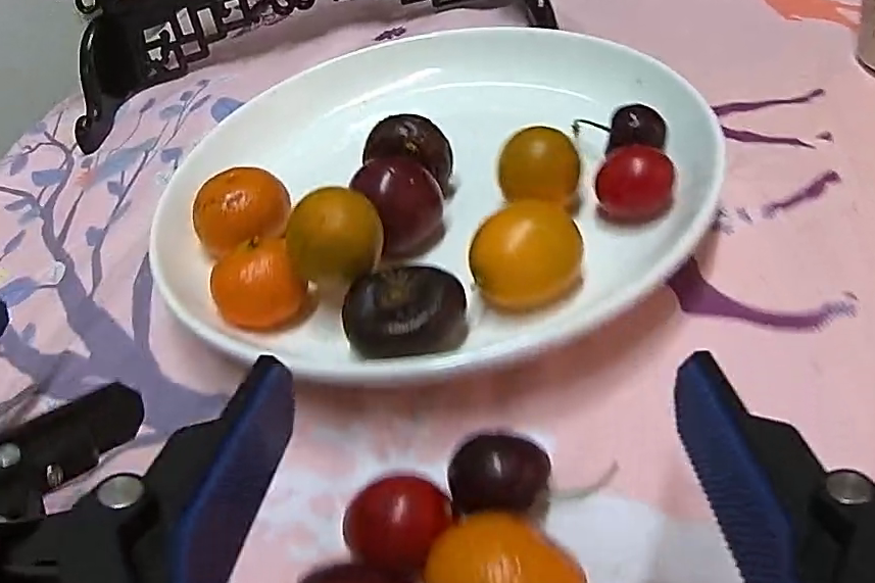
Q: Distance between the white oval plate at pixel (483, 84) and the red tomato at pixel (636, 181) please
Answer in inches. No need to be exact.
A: 6 inches
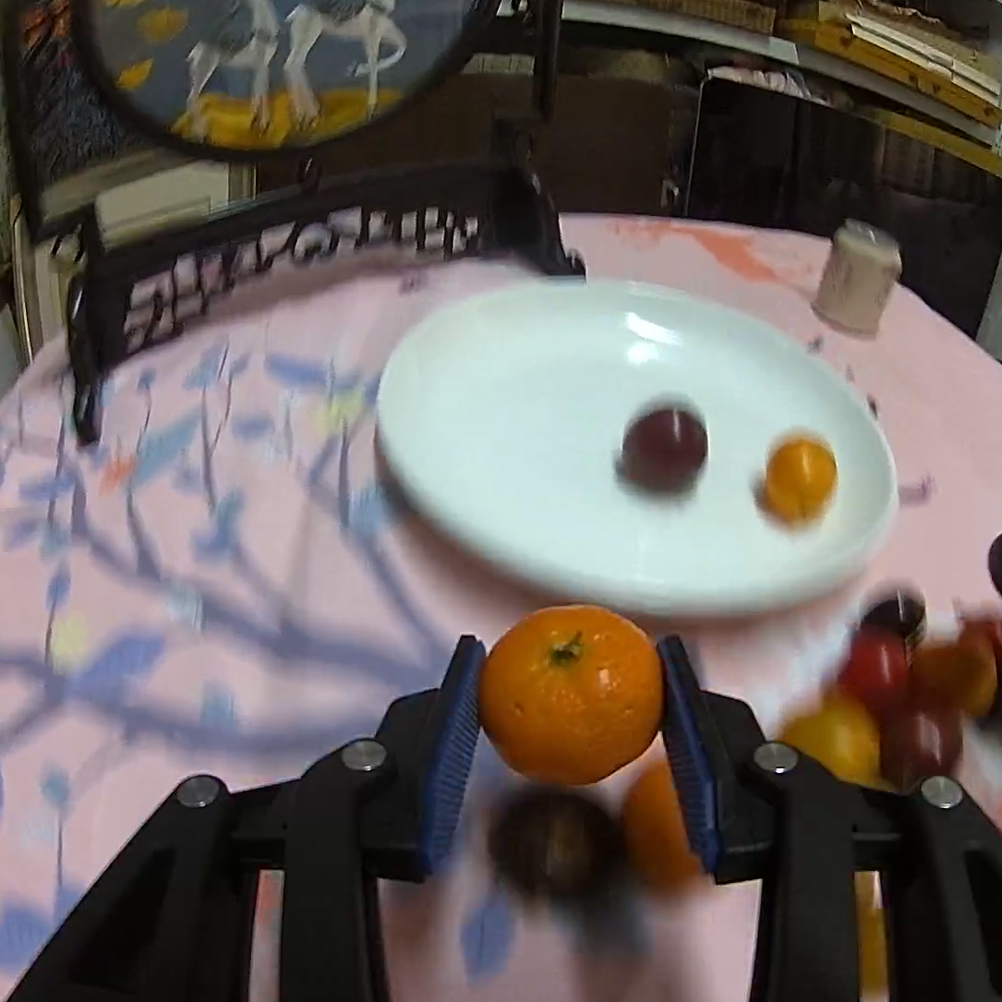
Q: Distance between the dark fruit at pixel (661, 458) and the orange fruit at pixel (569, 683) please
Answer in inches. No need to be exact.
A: 6 inches
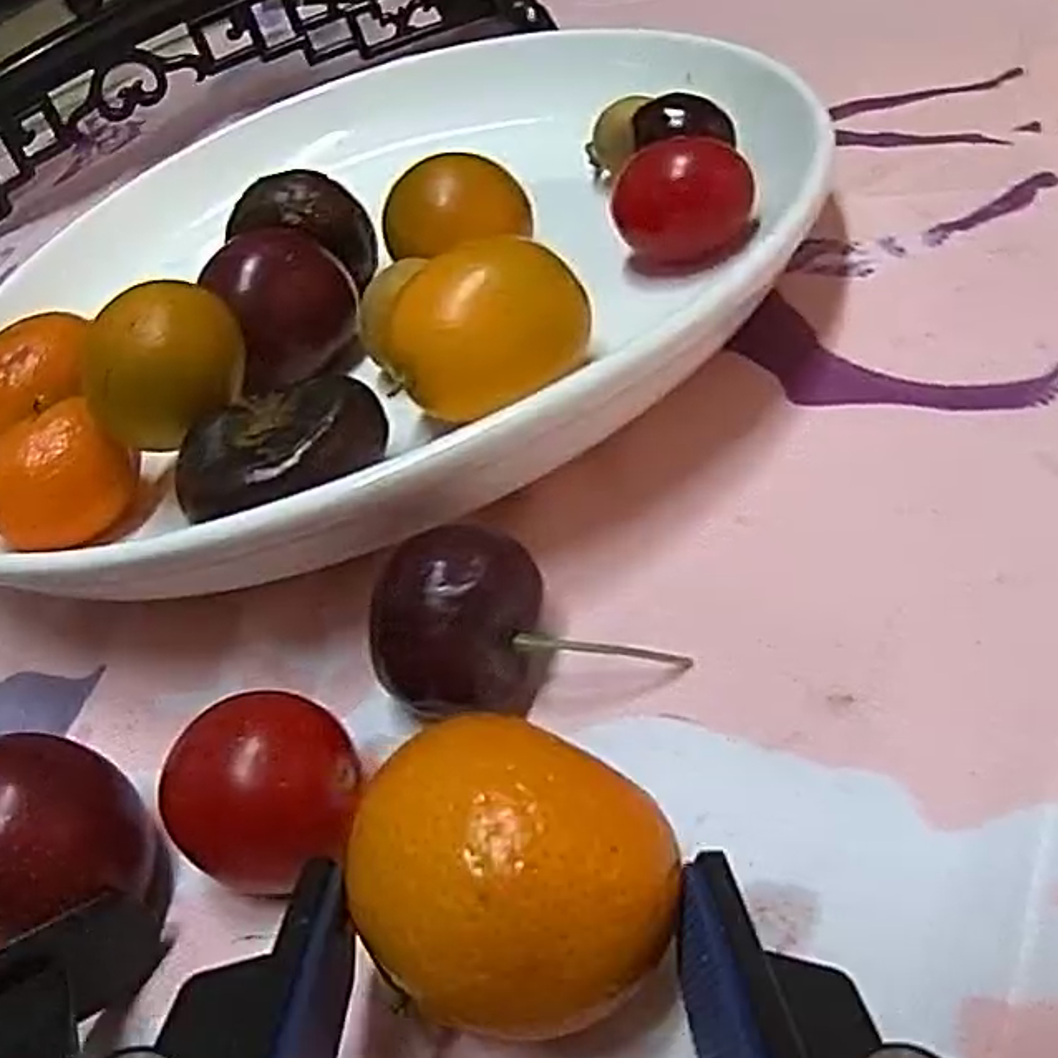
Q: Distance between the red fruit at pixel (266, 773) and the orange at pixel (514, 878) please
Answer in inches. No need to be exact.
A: 2 inches
